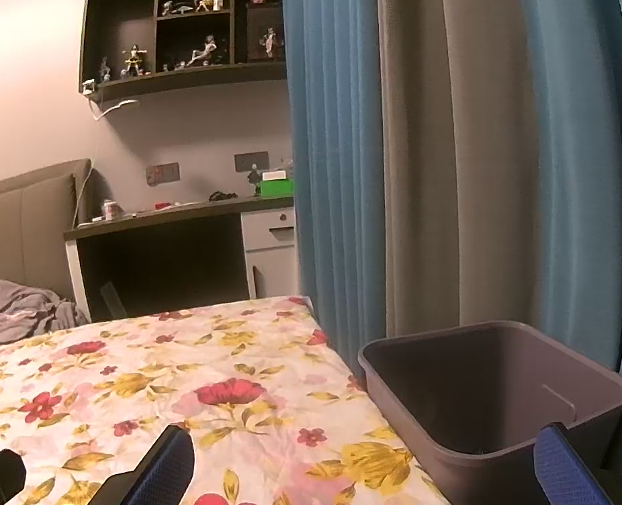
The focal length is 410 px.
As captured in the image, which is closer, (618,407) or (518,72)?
(618,407)

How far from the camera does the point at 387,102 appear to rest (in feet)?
1.98

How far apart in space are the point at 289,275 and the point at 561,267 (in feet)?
4.14

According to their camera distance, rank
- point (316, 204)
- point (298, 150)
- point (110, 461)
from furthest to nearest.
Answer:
point (298, 150), point (316, 204), point (110, 461)

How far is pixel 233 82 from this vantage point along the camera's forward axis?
2001 mm

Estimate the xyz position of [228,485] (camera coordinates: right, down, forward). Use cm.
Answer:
(-7.4, 19.0, 30.4)

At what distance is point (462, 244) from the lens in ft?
1.81

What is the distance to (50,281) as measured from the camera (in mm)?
1619

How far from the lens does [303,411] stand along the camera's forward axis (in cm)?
41.2

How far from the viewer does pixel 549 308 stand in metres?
0.47

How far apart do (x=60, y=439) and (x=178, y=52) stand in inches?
73.61

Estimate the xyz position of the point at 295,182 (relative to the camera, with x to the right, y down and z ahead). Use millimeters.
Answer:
(-57, -257, 1507)

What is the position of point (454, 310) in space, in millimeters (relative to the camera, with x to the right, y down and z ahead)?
(219, 86, 607)

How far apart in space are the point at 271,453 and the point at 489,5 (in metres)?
0.59

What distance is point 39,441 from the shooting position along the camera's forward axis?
0.37m

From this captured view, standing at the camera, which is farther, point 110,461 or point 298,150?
point 298,150

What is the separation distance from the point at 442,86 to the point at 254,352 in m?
0.47

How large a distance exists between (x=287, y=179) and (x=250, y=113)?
0.48 m

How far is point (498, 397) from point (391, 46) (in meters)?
0.54

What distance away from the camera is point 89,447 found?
0.36 meters

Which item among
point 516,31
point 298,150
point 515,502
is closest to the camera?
point 515,502

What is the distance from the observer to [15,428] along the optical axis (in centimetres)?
39.1

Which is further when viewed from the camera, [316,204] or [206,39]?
[206,39]
